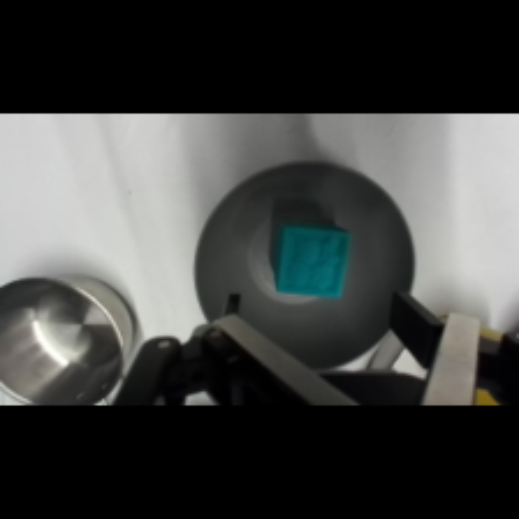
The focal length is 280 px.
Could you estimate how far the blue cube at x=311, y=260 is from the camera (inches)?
8.5

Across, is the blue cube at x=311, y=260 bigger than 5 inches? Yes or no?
no

